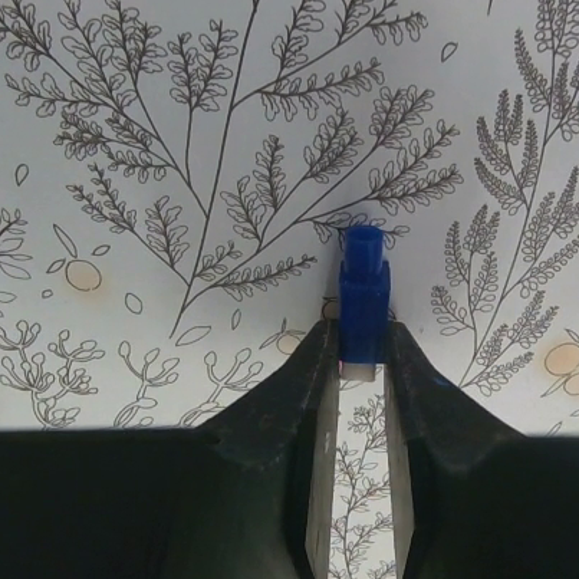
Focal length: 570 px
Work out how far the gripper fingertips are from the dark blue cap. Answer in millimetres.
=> 22 mm.
